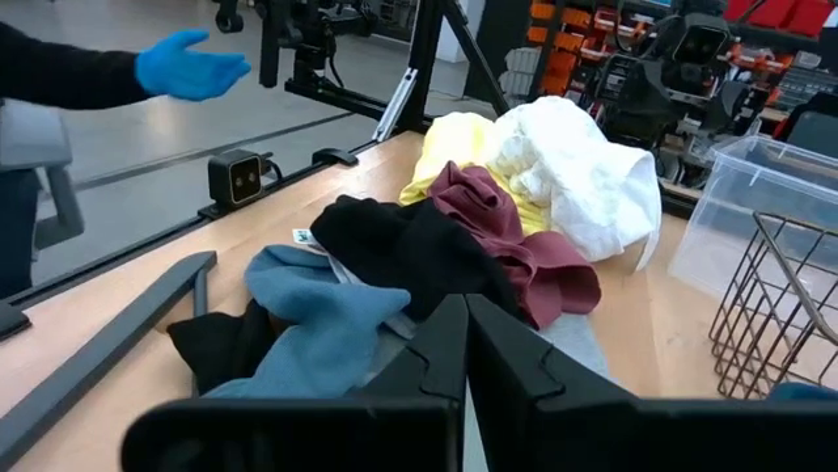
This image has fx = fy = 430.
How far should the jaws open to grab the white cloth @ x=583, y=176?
Approx. 10.7 centimeters
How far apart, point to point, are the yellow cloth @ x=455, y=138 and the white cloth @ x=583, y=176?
Approx. 19.3 centimeters
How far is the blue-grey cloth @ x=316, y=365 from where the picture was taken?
Approx. 23.9 centimeters
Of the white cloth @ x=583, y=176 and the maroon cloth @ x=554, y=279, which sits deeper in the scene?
The white cloth
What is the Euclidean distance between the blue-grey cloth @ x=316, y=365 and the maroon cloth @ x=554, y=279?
Approx. 22.6 centimeters
